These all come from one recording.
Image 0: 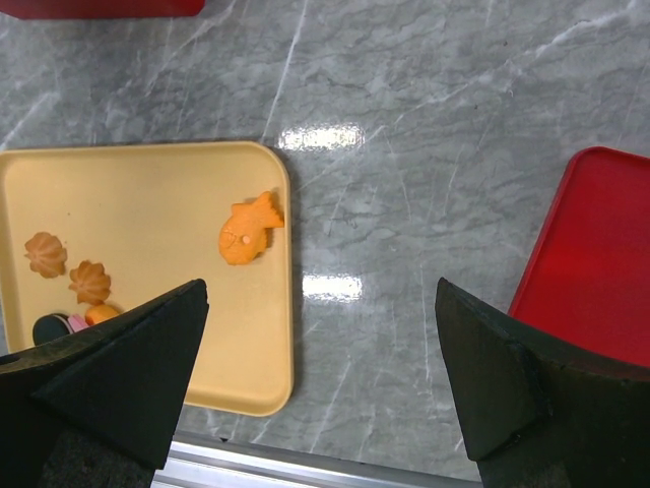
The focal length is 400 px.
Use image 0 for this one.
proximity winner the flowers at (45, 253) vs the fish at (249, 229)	the fish
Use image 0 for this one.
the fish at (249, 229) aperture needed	54mm
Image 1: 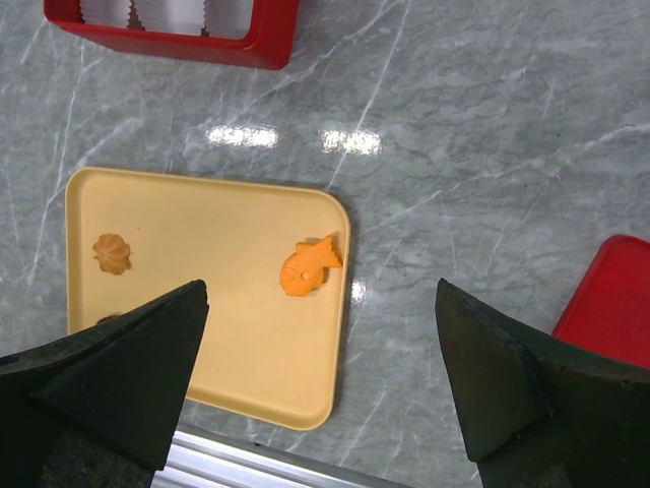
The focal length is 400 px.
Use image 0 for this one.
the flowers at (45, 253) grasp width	40mm
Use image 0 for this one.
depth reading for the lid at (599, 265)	255mm
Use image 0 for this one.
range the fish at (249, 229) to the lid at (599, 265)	240mm
